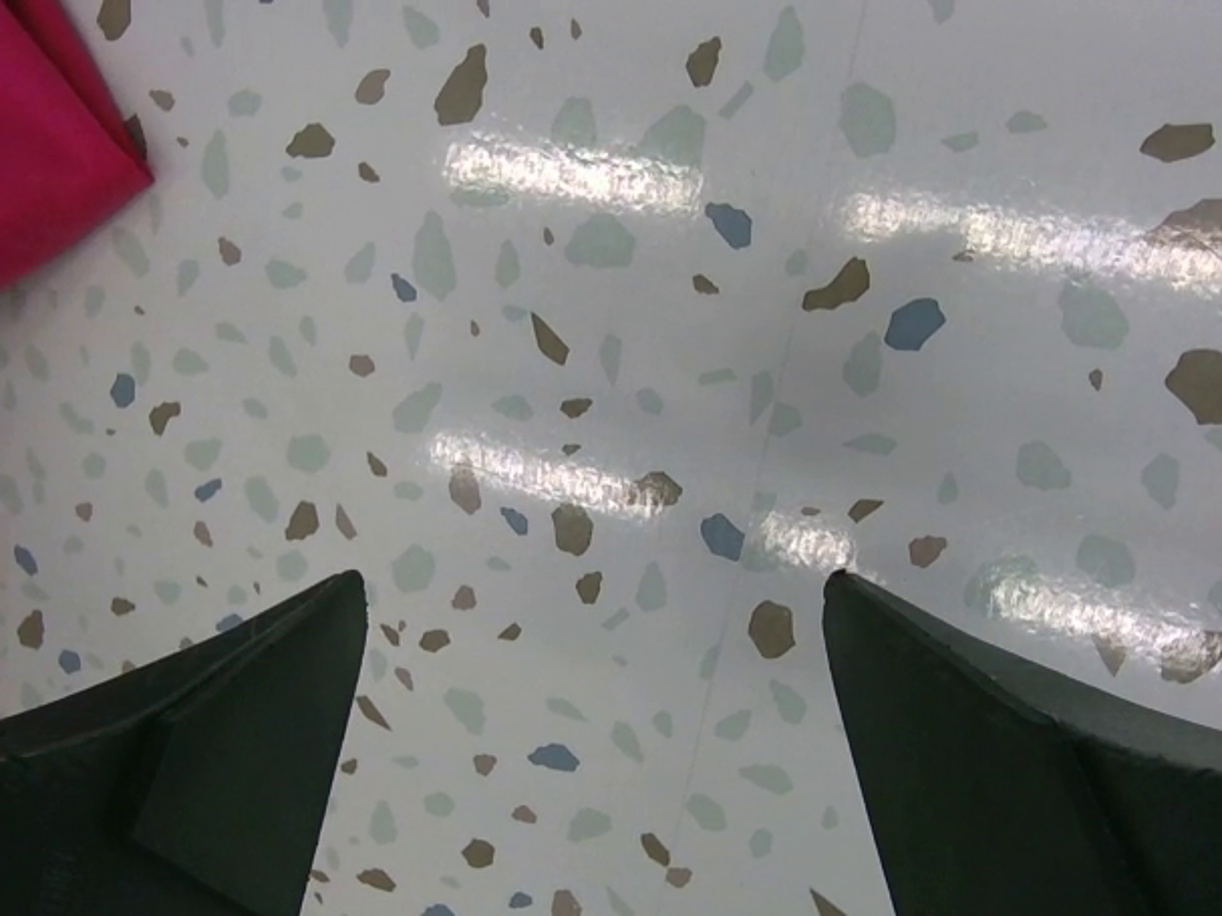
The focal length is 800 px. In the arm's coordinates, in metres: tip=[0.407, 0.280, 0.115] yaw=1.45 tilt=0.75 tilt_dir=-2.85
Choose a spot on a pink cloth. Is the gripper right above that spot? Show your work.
Pink cloth: at (41, 162)
Going straight down, the gripper lands at: (711, 493)
Gap right in the image: about -0.223 m
Gap up in the image: about 0.105 m
Image right, in the arm's axes = (cos(yaw), sin(yaw)) = (cos(1.45), sin(1.45)) = (0.121, 0.993)
Image up, in the arm's axes = (-sin(yaw), cos(yaw)) = (-0.993, 0.121)
Move = gap right * image right + gap up * image up = -0.223 * (0.121, 0.993) + 0.105 * (-0.993, 0.121) = (-0.131, -0.209) m
Target = tip + move = (0.407, 0.280) + (-0.131, -0.209) = (0.276, 0.071) m
Length of the move = sqrt((-0.131)^2 + (-0.209)^2) = 0.247 m
Lined up (within 0.02 m)? 0.247 >= 0.02, so no
